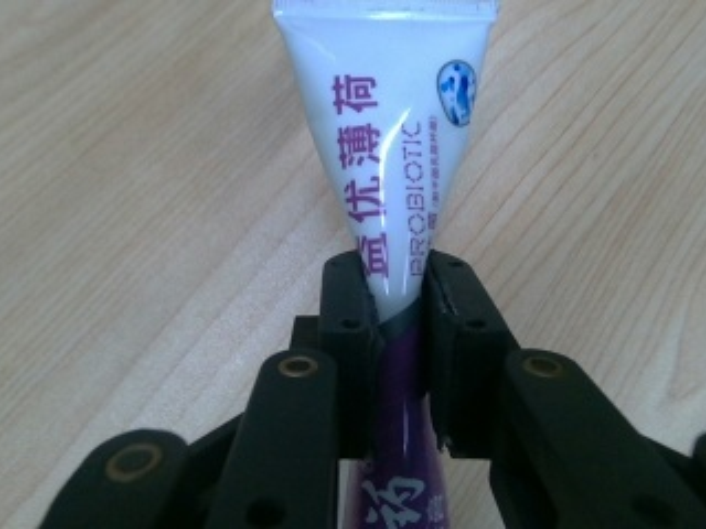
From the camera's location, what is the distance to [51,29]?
0.154 meters

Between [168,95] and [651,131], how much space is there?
0.155 metres

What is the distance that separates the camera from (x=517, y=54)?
0.509 ft

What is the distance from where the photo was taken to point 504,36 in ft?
0.512

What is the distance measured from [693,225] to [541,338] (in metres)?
0.060

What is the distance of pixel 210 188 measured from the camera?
14.9 cm

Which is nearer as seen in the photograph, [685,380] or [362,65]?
[362,65]

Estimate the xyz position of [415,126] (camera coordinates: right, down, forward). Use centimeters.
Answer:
(1.1, -2.3, 8.1)

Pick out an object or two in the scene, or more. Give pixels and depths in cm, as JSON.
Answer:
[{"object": "soft white-and-purple plastic tube", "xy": [384, 133], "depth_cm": 8.1}]

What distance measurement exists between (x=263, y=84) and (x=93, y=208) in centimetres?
6.6

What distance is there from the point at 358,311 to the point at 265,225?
74 millimetres

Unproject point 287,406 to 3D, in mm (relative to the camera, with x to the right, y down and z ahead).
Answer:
(-9, 19, 64)

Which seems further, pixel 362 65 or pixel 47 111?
pixel 47 111

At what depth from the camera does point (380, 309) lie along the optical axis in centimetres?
9.0

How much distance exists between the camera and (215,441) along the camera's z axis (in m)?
0.068

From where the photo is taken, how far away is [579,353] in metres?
0.143

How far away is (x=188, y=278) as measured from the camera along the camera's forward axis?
145 mm
